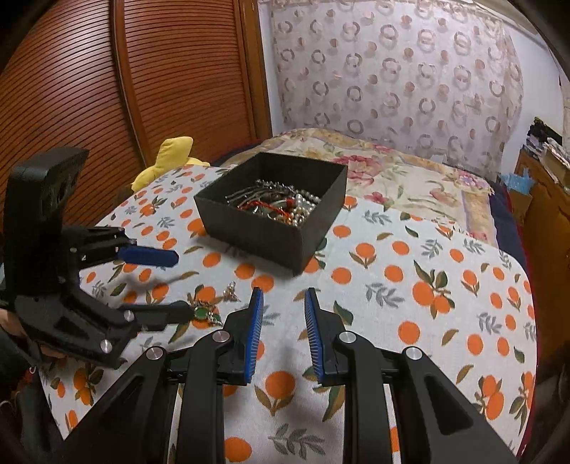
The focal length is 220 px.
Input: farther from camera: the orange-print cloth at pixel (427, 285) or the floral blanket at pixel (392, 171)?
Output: The floral blanket
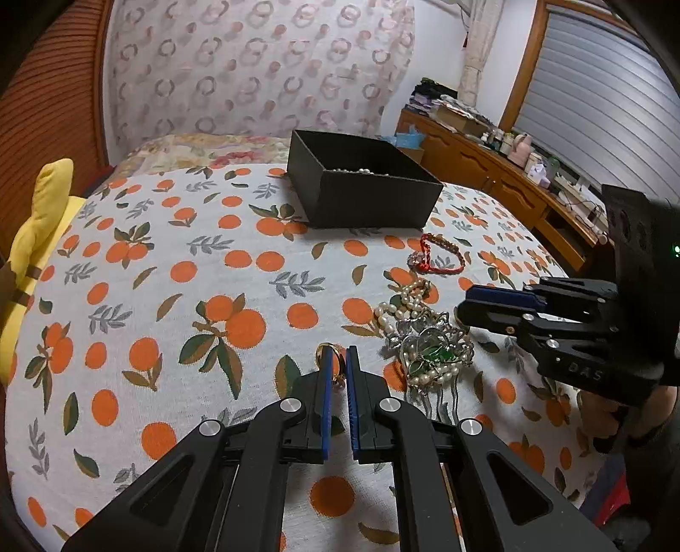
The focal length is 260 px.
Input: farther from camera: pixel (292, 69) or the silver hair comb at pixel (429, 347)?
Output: Pixel (292, 69)
